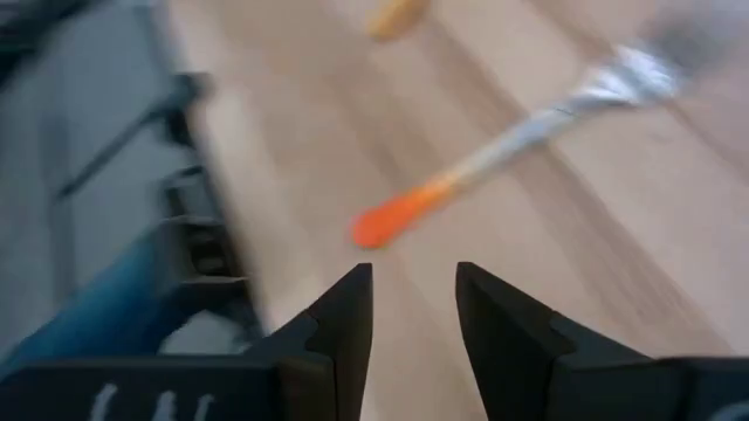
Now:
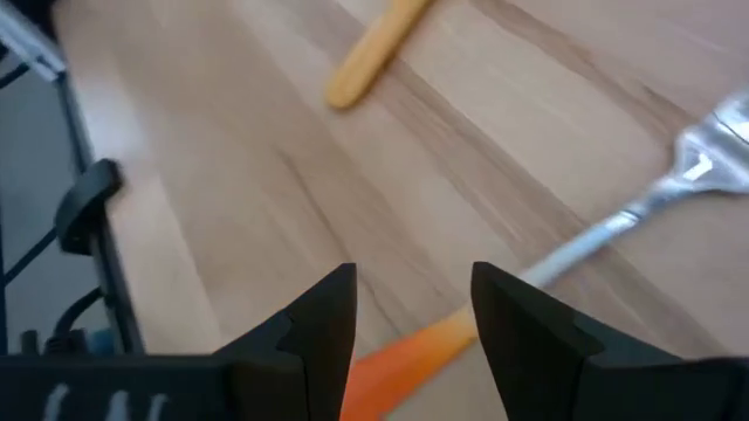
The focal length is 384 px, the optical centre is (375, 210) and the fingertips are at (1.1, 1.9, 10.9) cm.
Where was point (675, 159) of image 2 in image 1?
[584, 77]
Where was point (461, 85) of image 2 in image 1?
[468, 27]
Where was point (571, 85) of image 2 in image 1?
[535, 25]
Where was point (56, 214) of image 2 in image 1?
[149, 113]
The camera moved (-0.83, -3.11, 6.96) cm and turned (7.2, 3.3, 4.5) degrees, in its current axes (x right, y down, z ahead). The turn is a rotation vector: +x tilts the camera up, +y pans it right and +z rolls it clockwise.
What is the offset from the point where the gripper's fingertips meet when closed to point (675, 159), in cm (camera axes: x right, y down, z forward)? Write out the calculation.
In image 1: (584, 77)
Lens distortion: small
Corrected for the turn = (584, 77) rotated by (-7.2, -3.3, -4.5) degrees = (541, 118)
Parallax in x = 541 - 675 = -134 px
Pixels from centre = 541 - 375 = 166 px
Depth = (focal length * move right - pixels from centre * move ahead) / parallax = (384 * (-0.83) - 166 * 6.96) / (-134) = (-318.72 - 1155.36) / (-134) = -1474.08 / (-134) = 11.0 cm
Right of the camera = (x - centre x) * depth / focal length = (675 - 375) * 11.0 / 384 = 8.6 cm
Down from the camera = (y - centre y) * depth / focal length = (159 - 210) * 11.0 / 384 = -1.5 cm
Offset = (right, down, depth) - fingertips = (8.6, -1.5, 11.0) - (1.1, 1.9, 10.9) = (7.5, -3.4, 0.1) cm
Between the fingers? no
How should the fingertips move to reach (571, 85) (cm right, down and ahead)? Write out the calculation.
In image 1: (535, 25)
Lens distortion: small
Corrected for the turn = (535, 25) rotated by (-7.2, -3.3, -4.5) degrees = (490, 74)
Parallax in x = 490 - 571 = -81 px
Pixels from centre = 490 - 375 = 115 px
Depth = (focal length * move right - pixels from centre * move ahead) / parallax = (384 * (-0.83) - 115 * 6.96) / (-81) = (-318.72 - 800.4) / (-81) = -1119.12 / (-81) = 13.8 cm
Right of the camera = (x - centre x) * depth / focal length = (571 - 375) * 13.8 / 384 = 7.0 cm
Down from the camera = (y - centre y) * depth / focal length = (85 - 210) * 13.8 / 384 = -4.5 cm
Offset = (right, down, depth) - fingertips = (7.0, -4.5, 13.8) - (1.1, 1.9, 10.9) = (5.9, -6.4, 2.9) cm
Between the fingers? no
